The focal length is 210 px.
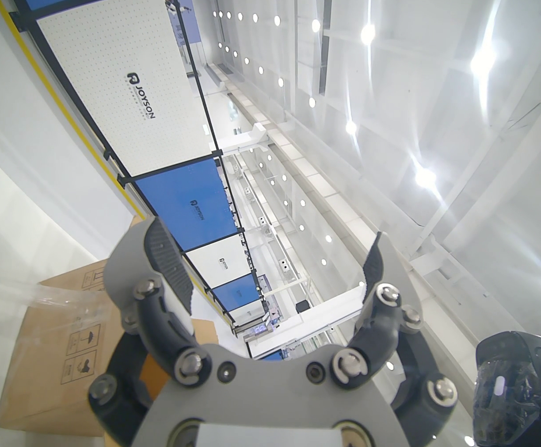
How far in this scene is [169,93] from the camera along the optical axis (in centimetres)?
195.1

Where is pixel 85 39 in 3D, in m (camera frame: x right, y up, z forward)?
(-1.451, 1.434, 1.501)

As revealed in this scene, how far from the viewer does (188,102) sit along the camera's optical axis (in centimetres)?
205.3

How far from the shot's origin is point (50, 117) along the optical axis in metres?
1.463

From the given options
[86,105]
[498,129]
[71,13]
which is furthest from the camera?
[498,129]

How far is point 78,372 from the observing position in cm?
25.6

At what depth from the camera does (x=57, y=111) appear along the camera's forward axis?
155.9cm

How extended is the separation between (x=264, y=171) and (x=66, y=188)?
24.700 ft

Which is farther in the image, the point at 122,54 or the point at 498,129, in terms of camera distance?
the point at 498,129

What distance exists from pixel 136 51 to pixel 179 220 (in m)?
1.921

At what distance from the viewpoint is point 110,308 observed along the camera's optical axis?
31.9cm

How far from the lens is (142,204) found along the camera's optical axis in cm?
264.8

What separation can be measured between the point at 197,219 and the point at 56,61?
82.35 inches

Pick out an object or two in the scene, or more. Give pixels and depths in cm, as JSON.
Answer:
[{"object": "cardboard box", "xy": [68, 344], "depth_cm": 28.8}]

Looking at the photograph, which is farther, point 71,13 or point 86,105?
point 86,105

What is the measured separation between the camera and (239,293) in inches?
193.09

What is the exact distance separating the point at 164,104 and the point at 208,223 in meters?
1.686

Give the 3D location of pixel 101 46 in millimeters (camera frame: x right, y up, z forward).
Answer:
(-1362, 1415, 1568)
